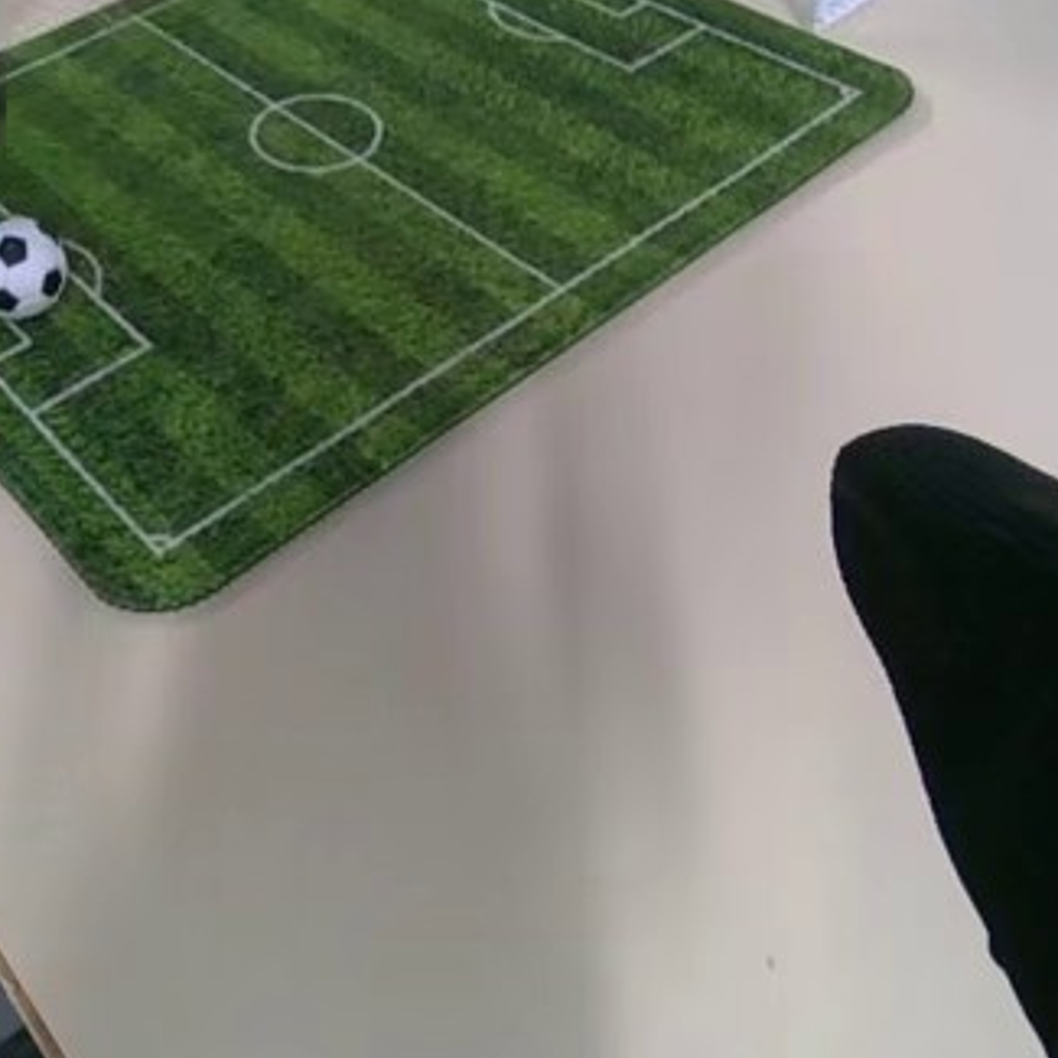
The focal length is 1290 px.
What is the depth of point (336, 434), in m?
0.259
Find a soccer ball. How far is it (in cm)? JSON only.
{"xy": [14, 268], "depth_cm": 29.2}
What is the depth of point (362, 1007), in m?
0.182
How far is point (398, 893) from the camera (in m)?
0.193
